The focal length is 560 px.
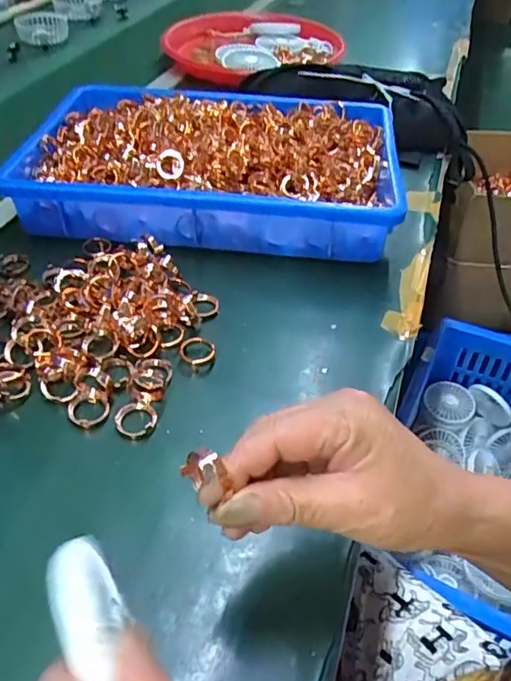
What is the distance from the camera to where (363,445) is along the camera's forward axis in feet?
0.789

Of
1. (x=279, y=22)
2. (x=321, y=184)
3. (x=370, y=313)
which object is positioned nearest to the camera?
(x=370, y=313)

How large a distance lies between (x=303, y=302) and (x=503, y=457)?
675 mm

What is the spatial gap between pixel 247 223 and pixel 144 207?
0.298ft

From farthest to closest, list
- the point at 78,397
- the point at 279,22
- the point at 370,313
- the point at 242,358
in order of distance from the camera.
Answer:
1. the point at 279,22
2. the point at 370,313
3. the point at 242,358
4. the point at 78,397

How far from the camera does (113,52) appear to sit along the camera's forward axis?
32.55 inches

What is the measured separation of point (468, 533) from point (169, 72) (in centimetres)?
75.8

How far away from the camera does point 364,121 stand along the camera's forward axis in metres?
0.589

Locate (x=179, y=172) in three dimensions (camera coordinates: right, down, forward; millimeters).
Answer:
(-76, -166, 555)

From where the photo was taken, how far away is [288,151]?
570 mm

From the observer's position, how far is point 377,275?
52.3 centimetres

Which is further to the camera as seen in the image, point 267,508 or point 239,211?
point 239,211

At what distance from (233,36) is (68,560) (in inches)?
33.90

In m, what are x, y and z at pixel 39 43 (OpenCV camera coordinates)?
(-0.337, -0.464, 0.874)

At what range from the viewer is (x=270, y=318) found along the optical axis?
18.24 inches

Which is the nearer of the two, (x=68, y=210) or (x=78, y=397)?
(x=78, y=397)

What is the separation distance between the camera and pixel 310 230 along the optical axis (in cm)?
48.7

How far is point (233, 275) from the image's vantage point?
0.503 m

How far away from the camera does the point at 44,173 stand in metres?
0.532

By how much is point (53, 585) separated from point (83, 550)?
2.4 cm

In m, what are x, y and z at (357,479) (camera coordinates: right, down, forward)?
(0.044, 0.060, 0.240)

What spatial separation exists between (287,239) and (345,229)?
0.053 metres

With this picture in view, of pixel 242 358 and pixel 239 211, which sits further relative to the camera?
pixel 239 211
